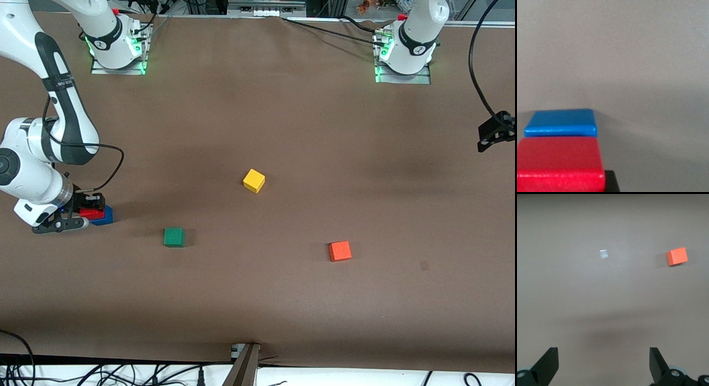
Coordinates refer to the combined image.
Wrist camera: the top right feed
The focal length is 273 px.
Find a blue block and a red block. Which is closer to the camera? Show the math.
Blue block: pixel (561, 122), depth ≈ 19.3 cm
Red block: pixel (554, 186), depth ≈ 13.4 cm
Depths: 13.4 < 19.3
Closer to the camera: red block
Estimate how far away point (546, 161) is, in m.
0.14
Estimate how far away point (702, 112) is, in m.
0.23
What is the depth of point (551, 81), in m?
0.22
